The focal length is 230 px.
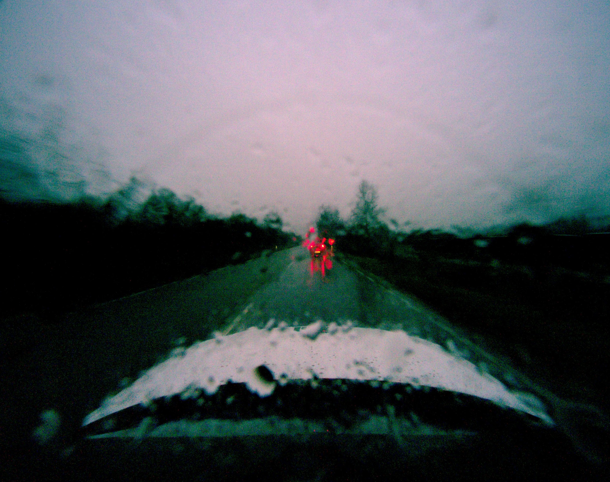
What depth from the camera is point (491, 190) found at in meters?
7.72

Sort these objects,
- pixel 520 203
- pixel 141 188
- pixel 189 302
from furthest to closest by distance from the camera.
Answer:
pixel 141 188, pixel 520 203, pixel 189 302

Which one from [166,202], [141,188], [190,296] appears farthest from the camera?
[166,202]

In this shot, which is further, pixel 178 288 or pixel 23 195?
pixel 23 195

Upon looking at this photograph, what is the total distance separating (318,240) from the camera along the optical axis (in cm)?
2300

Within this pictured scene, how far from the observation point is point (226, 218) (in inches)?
1136

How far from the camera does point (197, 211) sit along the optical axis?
72.0ft

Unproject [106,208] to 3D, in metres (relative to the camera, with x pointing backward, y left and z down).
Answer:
(-11.83, 10.49, -1.57)

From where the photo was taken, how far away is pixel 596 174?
6134mm

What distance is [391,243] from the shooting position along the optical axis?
21.1 m

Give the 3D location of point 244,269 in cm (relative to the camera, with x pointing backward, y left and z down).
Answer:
(-1249, 353, 163)

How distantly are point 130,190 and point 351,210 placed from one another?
1000 inches

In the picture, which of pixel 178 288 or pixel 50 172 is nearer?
pixel 178 288

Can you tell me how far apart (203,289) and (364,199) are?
89.7 feet

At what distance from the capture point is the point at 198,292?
699 cm

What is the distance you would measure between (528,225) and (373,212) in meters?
24.5

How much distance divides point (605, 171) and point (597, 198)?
0.70m

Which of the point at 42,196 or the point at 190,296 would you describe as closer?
the point at 190,296

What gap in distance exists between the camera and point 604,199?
6.10 m

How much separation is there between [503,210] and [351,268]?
709 centimetres

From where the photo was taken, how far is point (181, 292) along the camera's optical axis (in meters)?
7.08

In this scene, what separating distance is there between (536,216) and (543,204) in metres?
0.49

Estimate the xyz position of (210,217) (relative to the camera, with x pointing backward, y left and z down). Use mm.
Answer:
(-24545, 10639, -2328)
